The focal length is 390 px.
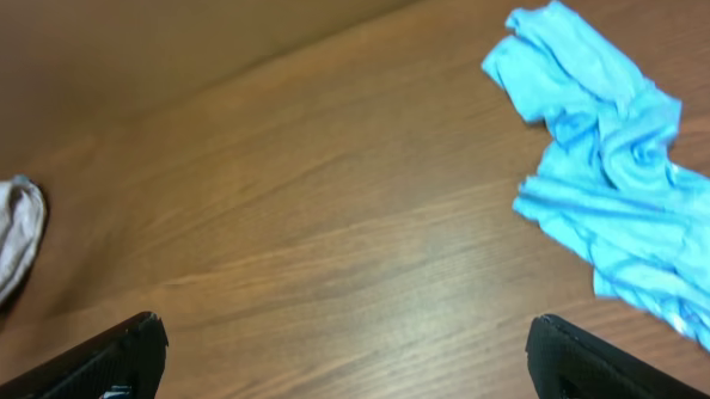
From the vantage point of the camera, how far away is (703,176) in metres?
0.438

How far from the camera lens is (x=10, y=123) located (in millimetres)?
709

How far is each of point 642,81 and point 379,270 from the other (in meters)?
0.410

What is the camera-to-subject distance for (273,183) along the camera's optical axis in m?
0.603

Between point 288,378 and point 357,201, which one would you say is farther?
point 357,201

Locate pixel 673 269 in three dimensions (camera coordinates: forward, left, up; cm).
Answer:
(39.6, -32.0, -7.0)

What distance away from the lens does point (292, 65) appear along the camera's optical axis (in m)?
0.700

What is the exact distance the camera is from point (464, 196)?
509 mm

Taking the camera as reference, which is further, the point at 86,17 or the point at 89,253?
the point at 89,253

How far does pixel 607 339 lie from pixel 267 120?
560 millimetres

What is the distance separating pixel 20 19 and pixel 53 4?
0.057m

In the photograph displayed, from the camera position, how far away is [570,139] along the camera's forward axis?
1.566 feet

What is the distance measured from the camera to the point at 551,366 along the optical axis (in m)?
0.087

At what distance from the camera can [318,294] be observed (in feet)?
1.668

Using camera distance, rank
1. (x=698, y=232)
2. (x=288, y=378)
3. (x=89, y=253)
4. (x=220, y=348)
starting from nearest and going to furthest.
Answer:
1. (x=698, y=232)
2. (x=288, y=378)
3. (x=220, y=348)
4. (x=89, y=253)

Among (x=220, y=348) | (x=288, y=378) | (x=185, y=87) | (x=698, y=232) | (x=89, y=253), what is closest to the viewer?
(x=698, y=232)

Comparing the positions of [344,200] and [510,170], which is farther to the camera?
[344,200]

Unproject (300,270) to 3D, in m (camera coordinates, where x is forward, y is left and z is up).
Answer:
(0.530, 0.074, -0.097)

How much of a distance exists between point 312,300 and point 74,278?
1.420 feet

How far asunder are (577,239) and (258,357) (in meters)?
0.411

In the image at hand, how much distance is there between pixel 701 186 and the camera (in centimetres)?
41.2

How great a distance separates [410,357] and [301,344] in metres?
0.136

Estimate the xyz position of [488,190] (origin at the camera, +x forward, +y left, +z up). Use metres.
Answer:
(0.503, -0.171, 0.012)
